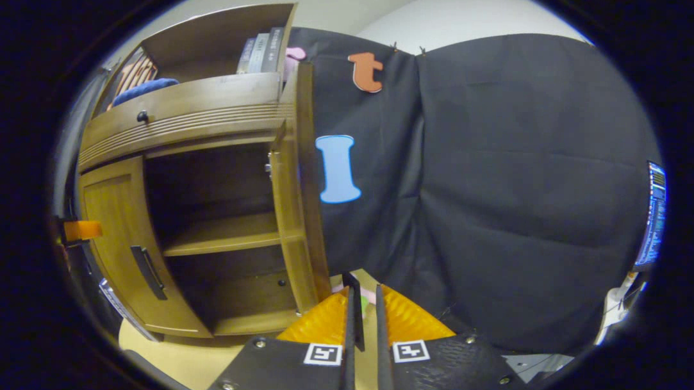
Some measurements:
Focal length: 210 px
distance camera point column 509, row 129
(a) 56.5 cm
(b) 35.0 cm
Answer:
(a)
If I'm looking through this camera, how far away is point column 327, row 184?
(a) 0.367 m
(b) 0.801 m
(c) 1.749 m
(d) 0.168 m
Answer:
(b)
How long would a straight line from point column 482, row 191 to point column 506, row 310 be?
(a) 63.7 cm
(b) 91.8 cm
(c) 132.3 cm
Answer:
(a)
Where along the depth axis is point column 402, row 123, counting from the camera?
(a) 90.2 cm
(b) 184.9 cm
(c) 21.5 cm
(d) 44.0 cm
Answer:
(a)
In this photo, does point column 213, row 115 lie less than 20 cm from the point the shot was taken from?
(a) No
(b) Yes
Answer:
(a)
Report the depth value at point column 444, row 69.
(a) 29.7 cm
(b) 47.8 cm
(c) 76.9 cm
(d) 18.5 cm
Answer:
(c)
